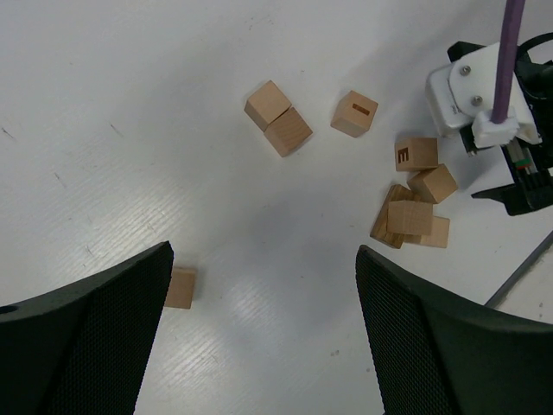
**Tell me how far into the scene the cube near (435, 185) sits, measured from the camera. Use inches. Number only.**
13.1

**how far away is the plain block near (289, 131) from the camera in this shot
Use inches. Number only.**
12.0

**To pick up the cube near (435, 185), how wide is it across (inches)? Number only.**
1.4

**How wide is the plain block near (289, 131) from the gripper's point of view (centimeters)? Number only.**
3.6

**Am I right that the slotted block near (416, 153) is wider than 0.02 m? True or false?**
true

